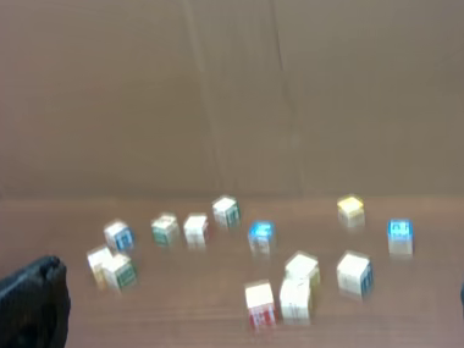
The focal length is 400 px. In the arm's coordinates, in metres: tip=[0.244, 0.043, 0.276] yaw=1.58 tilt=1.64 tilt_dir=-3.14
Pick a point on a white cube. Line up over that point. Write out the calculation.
White cube: at (355, 272)
Going straight down, the gripper lands: below the picture
Offset right in the picture ~ 0.050 m
Offset up in the picture ~ 0.294 m
Picture right, in the arm's axes = (cos(yaw), sin(yaw)) = (cos(1.58), sin(1.58)) = (-0.009, 1.000)
Picture up, in the arm's axes = (-sin(yaw), cos(yaw)) = (-1.000, -0.009)
Move = offset right * picture right + offset up * picture up = 0.050 * (-0.009, 1.000) + 0.294 * (-1.000, -0.009) = (-0.294, 0.047) m
Goal = tip + move = (0.244, 0.043) + (-0.294, 0.047) = (-0.050, 0.090) m
Distance to move = sqrt((-0.294)**2 + 0.047**2) = 0.298 m
Lined up already (within 0.02 m)? 0.298 >= 0.02, so no
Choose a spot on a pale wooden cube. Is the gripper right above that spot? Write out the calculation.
Pale wooden cube: at (260, 304)
Going straight down, the gripper lands: below the picture
Offset right in the picture ~ -0.060 m
Offset up in the picture ~ 0.261 m
Picture right, in the arm's axes = (cos(yaw), sin(yaw)) = (cos(1.58), sin(1.58)) = (-0.009, 1.000)
Picture up, in the arm's axes = (-sin(yaw), cos(yaw)) = (-1.000, -0.009)
Move = offset right * picture right + offset up * picture up = -0.060 * (-0.009, 1.000) + 0.261 * (-1.000, -0.009) = (-0.260, -0.062) m
Goal = tip + move = (0.244, 0.043) + (-0.260, -0.062) = (-0.016, -0.019) m
Distance to move = sqrt((-0.260)**2 + (-0.062)**2) = 0.267 m
Lined up (within 0.02 m)? 0.267 >= 0.02, so no
